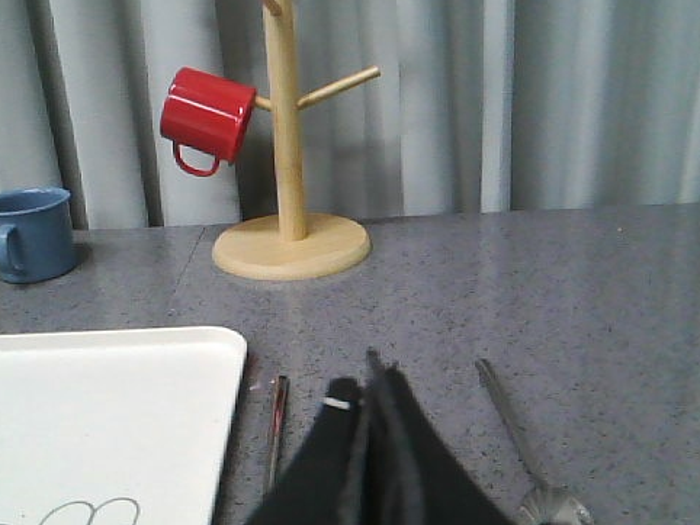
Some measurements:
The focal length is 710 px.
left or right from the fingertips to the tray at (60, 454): Left.
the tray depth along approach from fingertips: 23.5 cm.
